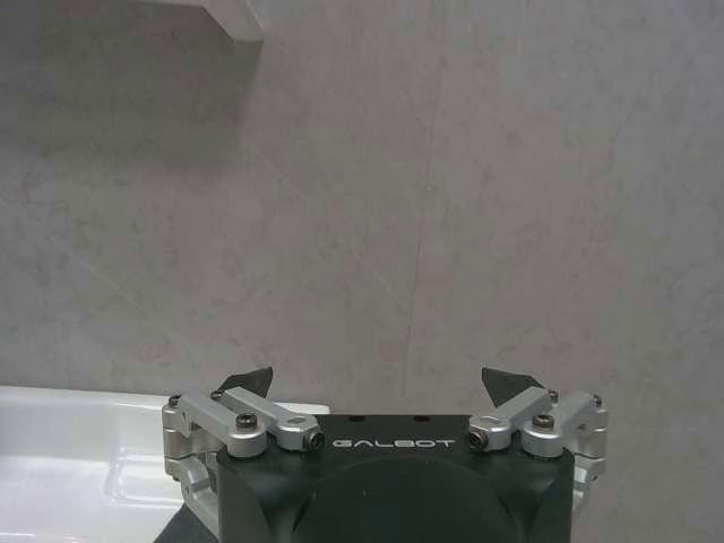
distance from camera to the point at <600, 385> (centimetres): 51.9
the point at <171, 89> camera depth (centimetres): 42.2
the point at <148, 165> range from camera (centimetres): 43.9
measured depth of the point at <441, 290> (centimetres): 48.2
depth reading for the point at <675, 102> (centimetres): 43.5
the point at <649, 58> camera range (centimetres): 42.3
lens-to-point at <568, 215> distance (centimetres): 46.5
